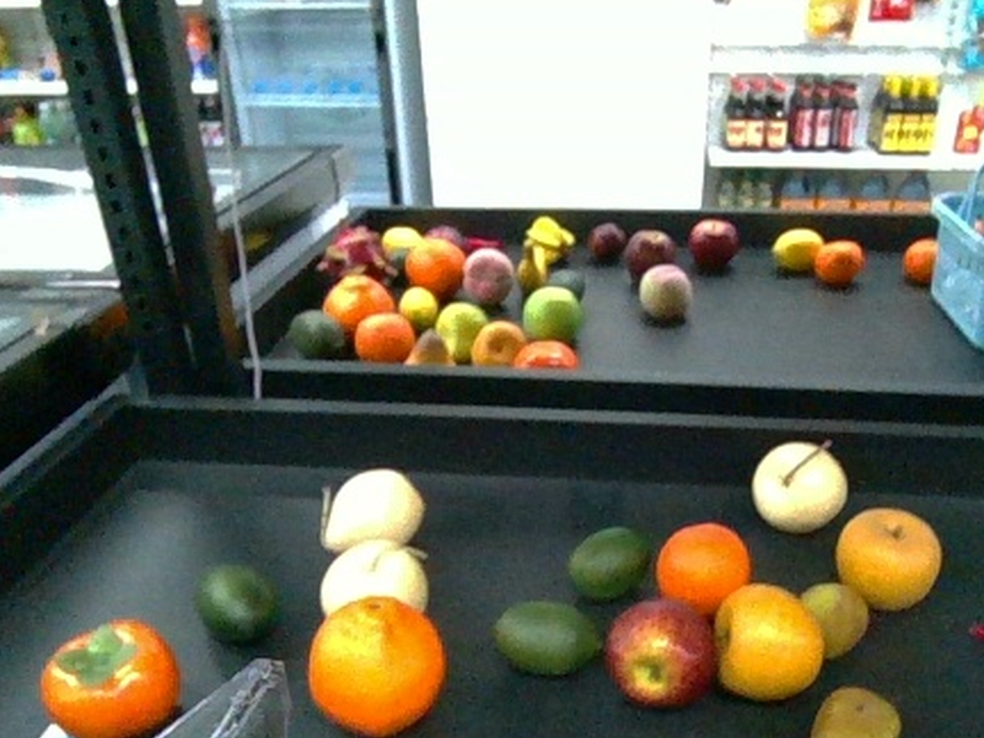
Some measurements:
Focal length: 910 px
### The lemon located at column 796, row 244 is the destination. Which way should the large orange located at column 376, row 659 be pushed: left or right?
right

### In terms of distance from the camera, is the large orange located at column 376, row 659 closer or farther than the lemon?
closer

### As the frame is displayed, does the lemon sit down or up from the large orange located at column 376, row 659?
up

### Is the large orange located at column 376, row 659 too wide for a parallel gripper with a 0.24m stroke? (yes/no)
No

